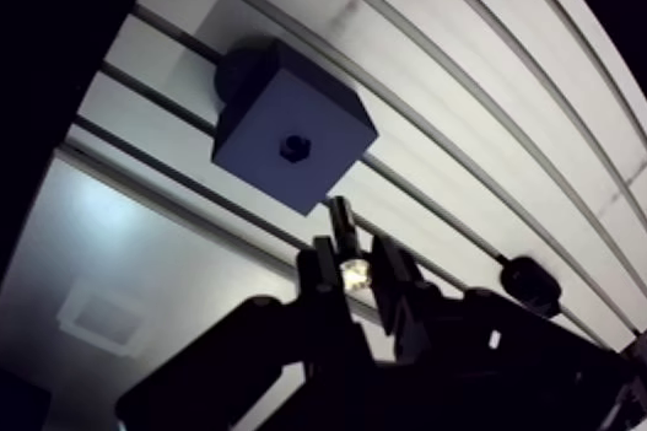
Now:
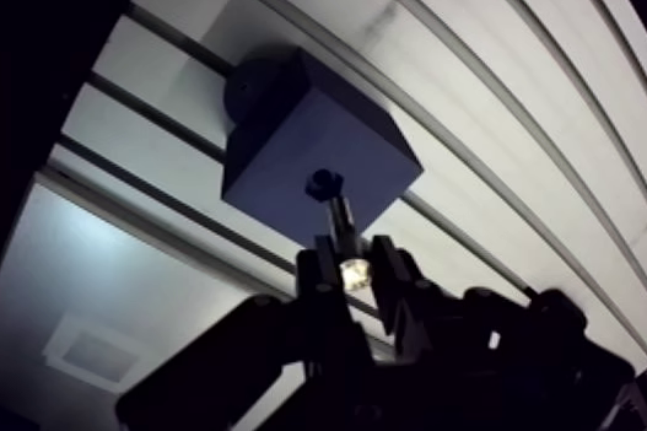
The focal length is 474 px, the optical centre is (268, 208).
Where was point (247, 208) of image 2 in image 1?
[233, 169]
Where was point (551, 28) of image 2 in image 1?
[501, 15]
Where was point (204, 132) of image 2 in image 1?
[199, 111]
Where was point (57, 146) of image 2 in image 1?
[73, 126]
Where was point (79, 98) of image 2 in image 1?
[93, 84]
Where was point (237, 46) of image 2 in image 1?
[225, 38]
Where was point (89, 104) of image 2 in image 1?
[101, 90]
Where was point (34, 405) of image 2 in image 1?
[47, 372]
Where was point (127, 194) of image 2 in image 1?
[133, 167]
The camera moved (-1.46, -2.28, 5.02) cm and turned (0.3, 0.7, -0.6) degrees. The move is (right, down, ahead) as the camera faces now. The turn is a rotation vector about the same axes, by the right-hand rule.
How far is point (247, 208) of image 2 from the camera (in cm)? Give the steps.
Match in image 1: (233, 169)
Lens distortion: small
Without the rotation = (233, 169) rotated by (-0.3, -0.7, 0.6) degrees = (228, 171)
Shift in y = 171 - 208 = -37 px
Pixels from centre = 171 - 208 = -37 px
Depth = (focal length * move down - pixels from centre * move ahead) / shift = (474 * (-2.28) - (-37) * 5.02) / (-37) = (-1080.72 - (-185.74)) / (-37) = -894.98 / (-37) = 24.2 cm
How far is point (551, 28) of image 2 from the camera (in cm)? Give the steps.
Match in image 1: (501, 15)
Lens distortion: too large to triangulate
Estimated depth ≈ 25.2 cm
